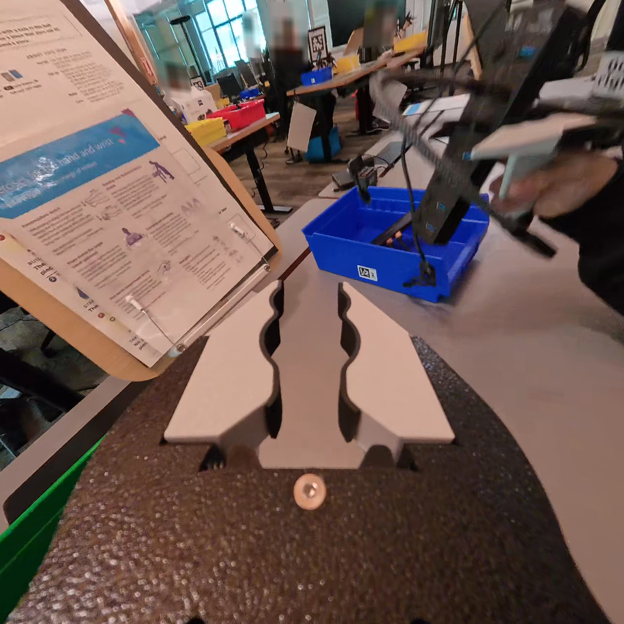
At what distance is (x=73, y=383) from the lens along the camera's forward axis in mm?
1559

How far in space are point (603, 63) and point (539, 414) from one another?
348mm

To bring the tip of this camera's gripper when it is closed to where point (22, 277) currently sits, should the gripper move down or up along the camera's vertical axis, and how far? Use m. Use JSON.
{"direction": "up", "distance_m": 0.024}

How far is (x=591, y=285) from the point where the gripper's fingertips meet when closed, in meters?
0.370

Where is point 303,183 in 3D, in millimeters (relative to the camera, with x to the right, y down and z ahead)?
(-96, -1487, 3037)

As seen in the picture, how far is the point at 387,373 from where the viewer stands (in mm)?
80

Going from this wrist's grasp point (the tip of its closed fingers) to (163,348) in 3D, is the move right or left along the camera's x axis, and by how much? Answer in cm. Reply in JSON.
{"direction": "left", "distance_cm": 20.3}

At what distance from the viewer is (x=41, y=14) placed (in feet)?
1.092

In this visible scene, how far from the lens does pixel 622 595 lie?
8.20 inches

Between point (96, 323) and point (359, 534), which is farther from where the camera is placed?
point (96, 323)

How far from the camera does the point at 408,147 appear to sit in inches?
40.70

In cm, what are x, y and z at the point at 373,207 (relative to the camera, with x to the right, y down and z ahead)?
(14.7, -25.0, 62.6)

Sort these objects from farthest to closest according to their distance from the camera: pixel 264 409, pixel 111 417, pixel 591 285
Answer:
pixel 111 417 > pixel 591 285 > pixel 264 409

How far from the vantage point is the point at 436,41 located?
5.495ft

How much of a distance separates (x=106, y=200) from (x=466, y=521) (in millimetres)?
456

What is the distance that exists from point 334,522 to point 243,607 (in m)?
0.017

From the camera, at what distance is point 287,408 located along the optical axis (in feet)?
1.258

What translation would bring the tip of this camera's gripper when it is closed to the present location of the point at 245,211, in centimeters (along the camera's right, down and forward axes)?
(-11.8, -16.5, 31.2)

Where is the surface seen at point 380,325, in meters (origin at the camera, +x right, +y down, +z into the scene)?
(0.026, 0.005, 0.101)

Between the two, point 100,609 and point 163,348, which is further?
point 163,348

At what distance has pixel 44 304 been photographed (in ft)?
0.982

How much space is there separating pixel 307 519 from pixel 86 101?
52.1 centimetres

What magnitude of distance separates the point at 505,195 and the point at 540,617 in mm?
293

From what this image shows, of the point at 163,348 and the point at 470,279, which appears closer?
the point at 163,348

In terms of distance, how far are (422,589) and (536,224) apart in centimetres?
70.7

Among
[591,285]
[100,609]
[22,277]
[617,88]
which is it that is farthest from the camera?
[591,285]

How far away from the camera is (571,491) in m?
0.255
